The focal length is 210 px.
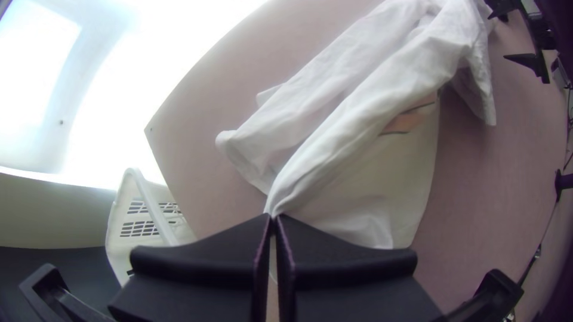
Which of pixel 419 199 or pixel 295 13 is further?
pixel 295 13

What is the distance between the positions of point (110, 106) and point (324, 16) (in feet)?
1.86

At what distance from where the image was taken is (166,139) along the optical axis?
372mm

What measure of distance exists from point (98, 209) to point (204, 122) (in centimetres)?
71.5

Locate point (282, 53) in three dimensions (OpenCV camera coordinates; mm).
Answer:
(17, -184, 304)

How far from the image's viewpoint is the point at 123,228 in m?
0.46

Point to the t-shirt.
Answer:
(358,113)

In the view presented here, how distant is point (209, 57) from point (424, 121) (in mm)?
391

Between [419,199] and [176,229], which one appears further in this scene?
[176,229]

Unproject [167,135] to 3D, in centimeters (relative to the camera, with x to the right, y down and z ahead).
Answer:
(-21.0, -5.9, 37.3)

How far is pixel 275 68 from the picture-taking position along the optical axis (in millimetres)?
304

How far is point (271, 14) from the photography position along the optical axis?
328 millimetres

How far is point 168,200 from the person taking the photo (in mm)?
369

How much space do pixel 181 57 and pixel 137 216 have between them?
0.46 metres

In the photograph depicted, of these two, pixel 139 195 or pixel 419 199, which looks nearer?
pixel 419 199

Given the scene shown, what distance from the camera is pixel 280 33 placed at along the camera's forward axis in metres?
0.31

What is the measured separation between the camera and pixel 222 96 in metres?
0.33

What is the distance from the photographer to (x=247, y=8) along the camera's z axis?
0.36m
